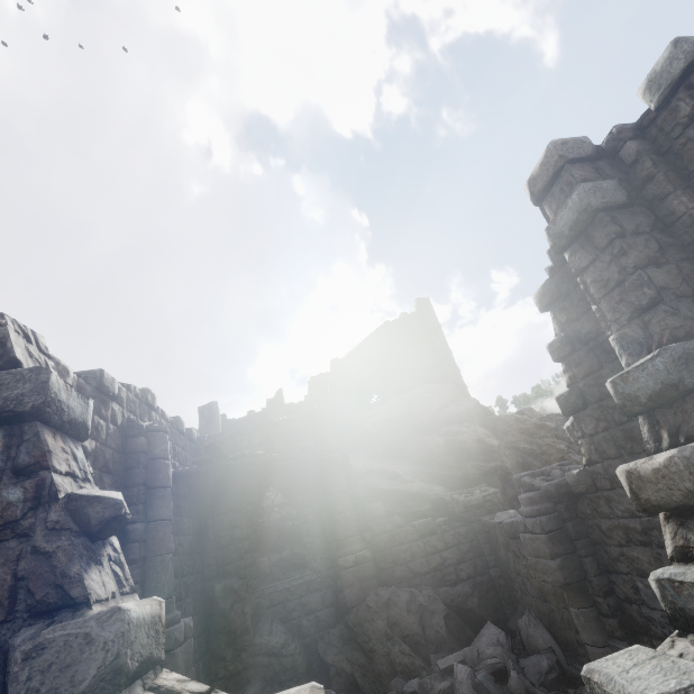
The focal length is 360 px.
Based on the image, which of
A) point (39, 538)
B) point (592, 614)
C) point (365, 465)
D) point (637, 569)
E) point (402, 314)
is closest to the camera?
point (39, 538)

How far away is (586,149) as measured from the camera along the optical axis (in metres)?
5.14

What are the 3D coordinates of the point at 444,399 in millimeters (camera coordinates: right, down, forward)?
(6080, 3307, 22531)

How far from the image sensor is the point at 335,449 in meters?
9.01

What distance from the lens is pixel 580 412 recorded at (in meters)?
6.91

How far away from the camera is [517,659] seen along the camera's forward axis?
852 cm

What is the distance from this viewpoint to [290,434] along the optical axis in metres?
12.9

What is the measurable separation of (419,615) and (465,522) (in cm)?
364

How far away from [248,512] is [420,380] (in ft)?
66.6

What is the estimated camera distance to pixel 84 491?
112 inches

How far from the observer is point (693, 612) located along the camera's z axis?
3.10m

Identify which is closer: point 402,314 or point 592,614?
point 592,614

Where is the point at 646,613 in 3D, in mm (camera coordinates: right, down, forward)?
(5190, 4637, 6245)

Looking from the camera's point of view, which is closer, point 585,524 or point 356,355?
point 585,524

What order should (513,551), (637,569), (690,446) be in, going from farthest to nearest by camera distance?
(513,551) > (637,569) > (690,446)

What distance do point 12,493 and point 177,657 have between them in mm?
5375

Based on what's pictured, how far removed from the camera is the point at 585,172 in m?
4.99

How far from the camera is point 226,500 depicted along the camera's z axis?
11776 millimetres

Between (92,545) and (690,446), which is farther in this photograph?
(690,446)

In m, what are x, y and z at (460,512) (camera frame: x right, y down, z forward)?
(4.01, 5.85, 12.66)

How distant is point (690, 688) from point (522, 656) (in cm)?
871

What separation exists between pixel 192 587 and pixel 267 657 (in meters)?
2.79

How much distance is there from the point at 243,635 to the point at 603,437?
1034 cm
